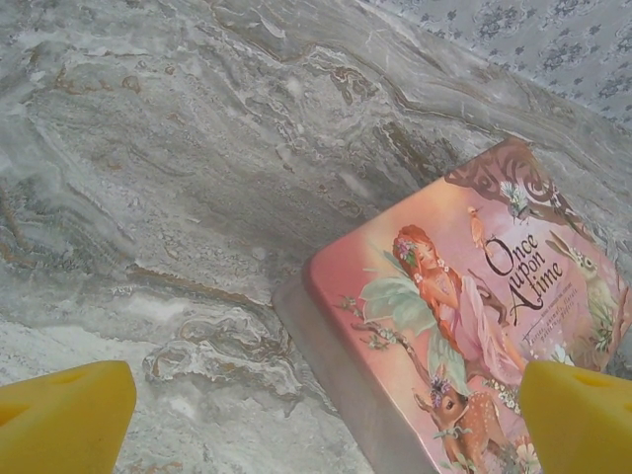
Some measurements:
> Give the depth of point (x=357, y=432) relative to the camera.
[A] 529 mm [B] 1074 mm [C] 2181 mm [D] 260 mm
D
> Less than 400 mm from the camera: is that where point (x=355, y=446) is?
[A] Yes [B] No
A
> For this image, is the camera closer to point (x=580, y=33) or not, when compared with point (x=114, y=95)?
[A] No [B] Yes
A
> I need to know which is nearer the camera, point (x=0, y=307) or point (x=354, y=32).
[A] point (x=0, y=307) [B] point (x=354, y=32)
A
